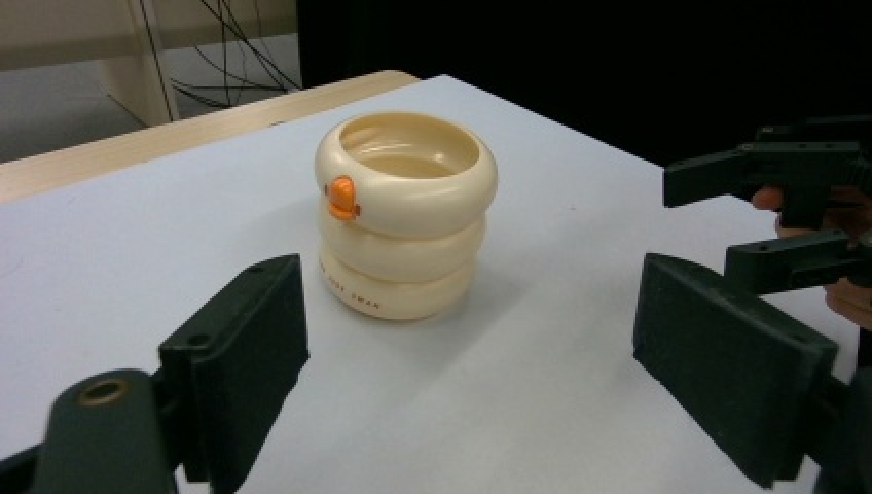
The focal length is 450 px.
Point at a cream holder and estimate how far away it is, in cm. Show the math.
Pixel: (404, 165)
Edge pixels: (406, 112), (406, 318)
Apparent span = 318 − 112 = 206 px
Real span ≈ 12.7 cm
Distance from the camera = focal length × real span / apparent span = 450 × 12.7 / 206 = 27.7 cm
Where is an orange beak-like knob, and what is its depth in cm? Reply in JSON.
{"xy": [344, 210], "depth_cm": 22.1}
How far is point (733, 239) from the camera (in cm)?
39.8
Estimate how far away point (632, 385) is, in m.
0.262
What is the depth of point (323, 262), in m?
0.270
